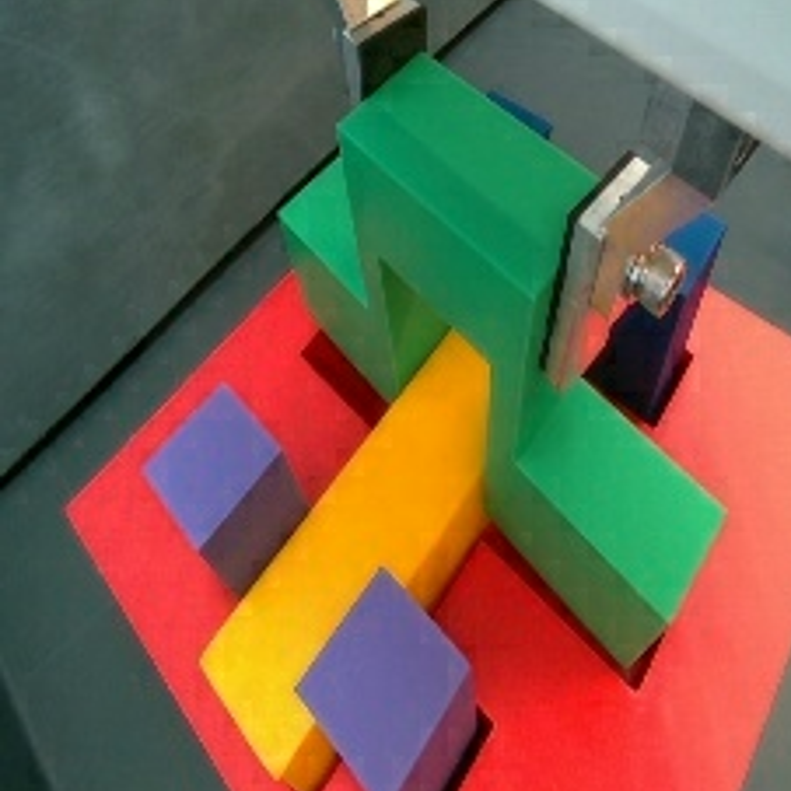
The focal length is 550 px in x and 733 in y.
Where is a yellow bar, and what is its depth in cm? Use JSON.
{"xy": [407, 502], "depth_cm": 17.7}
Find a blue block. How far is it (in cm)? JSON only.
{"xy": [390, 691], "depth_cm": 12.8}
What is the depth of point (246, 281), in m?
0.34
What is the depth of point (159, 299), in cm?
32.6
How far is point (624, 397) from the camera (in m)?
0.21
